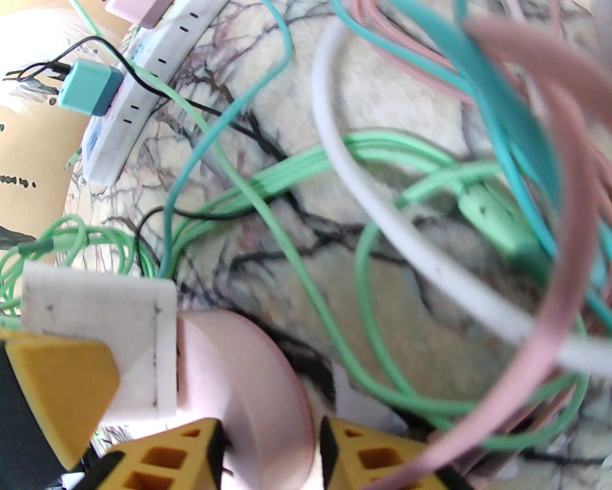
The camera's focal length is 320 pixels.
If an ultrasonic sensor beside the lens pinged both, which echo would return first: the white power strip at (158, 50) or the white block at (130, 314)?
the white block
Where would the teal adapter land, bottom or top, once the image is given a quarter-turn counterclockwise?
bottom
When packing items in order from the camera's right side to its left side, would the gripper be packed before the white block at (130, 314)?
yes
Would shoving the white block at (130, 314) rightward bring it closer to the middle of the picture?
yes
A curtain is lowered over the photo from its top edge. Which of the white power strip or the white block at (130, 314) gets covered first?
the white power strip
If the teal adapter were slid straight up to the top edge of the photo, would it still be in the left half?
yes
